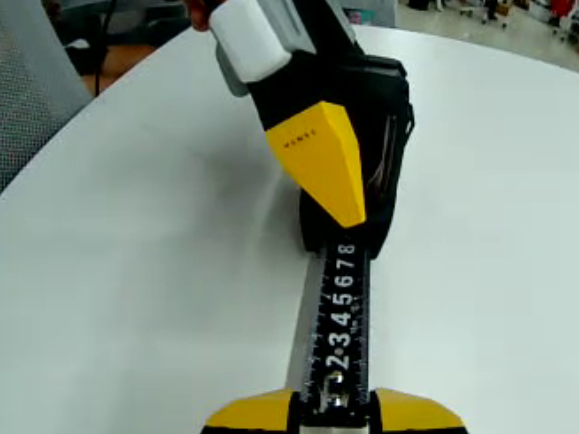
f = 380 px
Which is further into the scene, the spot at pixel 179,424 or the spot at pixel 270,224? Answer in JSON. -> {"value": "spot at pixel 270,224"}
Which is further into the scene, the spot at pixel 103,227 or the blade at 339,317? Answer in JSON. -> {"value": "spot at pixel 103,227"}
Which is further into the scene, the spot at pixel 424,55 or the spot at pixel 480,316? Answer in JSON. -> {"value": "spot at pixel 424,55"}
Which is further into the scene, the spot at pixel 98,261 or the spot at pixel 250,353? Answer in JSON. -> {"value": "spot at pixel 98,261"}
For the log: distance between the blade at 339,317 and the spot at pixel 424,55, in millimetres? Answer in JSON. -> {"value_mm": 393}
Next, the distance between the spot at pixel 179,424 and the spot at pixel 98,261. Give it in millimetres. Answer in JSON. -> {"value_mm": 106}
